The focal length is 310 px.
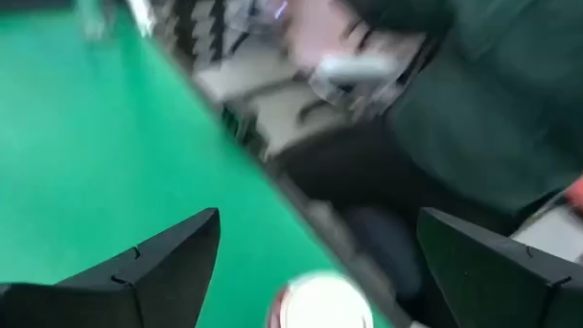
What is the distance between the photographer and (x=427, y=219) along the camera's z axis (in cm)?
10.1

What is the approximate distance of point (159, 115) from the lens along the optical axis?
0.424 metres

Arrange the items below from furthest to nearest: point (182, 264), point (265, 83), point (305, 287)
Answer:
point (265, 83) > point (305, 287) > point (182, 264)

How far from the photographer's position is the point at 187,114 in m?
0.436

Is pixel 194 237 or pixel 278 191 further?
pixel 278 191

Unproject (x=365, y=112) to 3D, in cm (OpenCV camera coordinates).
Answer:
(24.2, -16.7, 101.4)

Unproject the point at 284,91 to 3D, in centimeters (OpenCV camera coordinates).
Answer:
(-4.3, -42.5, 182.9)

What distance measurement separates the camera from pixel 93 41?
499mm

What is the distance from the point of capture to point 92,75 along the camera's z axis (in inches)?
17.63

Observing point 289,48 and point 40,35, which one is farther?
point 289,48

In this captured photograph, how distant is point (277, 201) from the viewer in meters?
0.380

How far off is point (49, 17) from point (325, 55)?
162.4 cm

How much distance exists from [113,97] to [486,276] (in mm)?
476

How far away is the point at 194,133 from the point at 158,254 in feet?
1.204

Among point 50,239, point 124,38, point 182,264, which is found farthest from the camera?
point 124,38

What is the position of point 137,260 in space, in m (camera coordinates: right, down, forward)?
(-0.034, 0.021, 0.067)

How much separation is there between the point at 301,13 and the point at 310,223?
201.6 centimetres

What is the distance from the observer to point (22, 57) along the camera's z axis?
17.41 inches

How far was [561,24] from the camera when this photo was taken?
40.8cm

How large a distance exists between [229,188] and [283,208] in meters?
0.069

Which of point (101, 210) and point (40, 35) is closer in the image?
point (101, 210)

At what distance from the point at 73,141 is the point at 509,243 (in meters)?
0.433

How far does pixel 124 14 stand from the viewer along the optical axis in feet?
1.853
